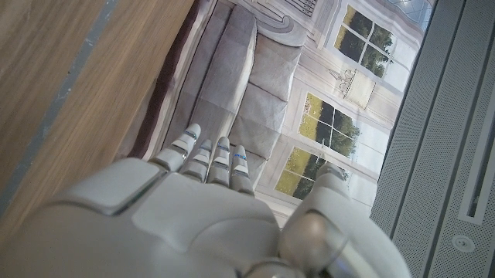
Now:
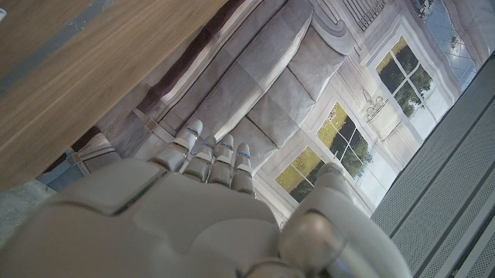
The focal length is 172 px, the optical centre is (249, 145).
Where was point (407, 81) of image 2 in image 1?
[368, 44]
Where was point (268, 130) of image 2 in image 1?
[252, 147]
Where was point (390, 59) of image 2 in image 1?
[345, 31]
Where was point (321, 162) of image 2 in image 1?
[312, 156]
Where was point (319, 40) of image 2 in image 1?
[271, 43]
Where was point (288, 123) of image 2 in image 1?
[268, 133]
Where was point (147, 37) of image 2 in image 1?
[103, 123]
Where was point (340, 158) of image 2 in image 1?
[329, 144]
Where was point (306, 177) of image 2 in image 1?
[303, 174]
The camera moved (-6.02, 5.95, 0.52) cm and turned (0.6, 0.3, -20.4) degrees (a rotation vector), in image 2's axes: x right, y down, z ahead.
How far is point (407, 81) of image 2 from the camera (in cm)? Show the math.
Match in image 1: (368, 44)
Lens distortion: small, but non-square pixels can throw off triangulation
Depth: about 68.1 cm
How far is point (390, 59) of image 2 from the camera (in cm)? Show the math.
Match in image 1: (345, 31)
Lens distortion: small, but non-square pixels can throw off triangulation
Depth: about 65.5 cm
